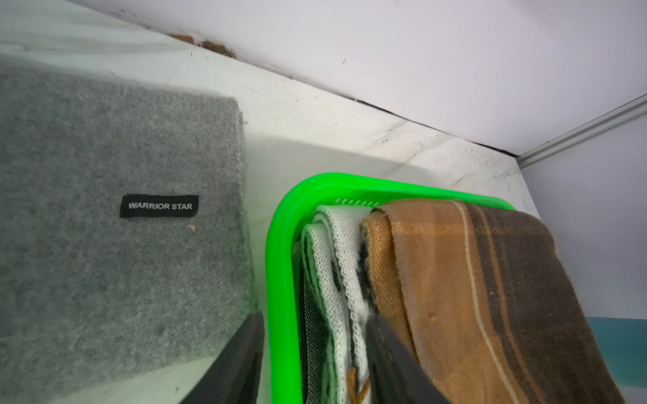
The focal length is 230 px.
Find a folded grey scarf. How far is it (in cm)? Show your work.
Position in the image: (122, 209)
Edges: (128, 85), (128, 377)
Apparent size = 377 - 85 = 292 px
Actual size ≈ 21.2 cm
Distance from the camera = focal length · actual size / apparent size = 230 · 21.2 / 292 = 16.7 cm
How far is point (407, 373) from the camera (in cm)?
6.5
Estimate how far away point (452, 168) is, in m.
0.45
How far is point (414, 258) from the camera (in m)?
0.17
